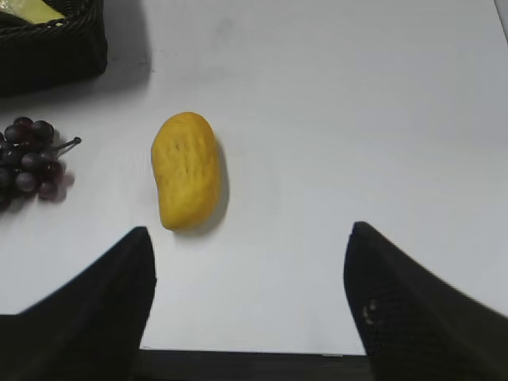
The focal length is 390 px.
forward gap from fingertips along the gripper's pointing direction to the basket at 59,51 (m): 0.301
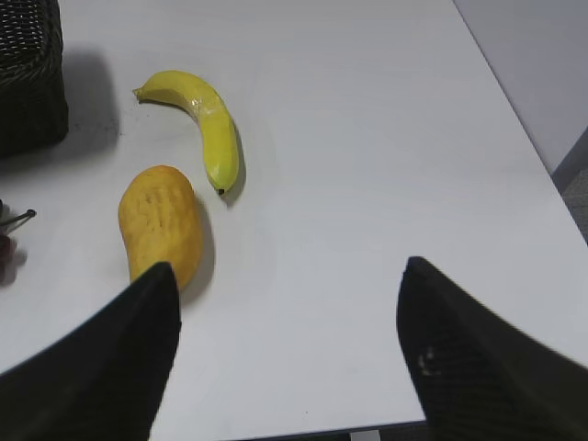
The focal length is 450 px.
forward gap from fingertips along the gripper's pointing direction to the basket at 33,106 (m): 0.305
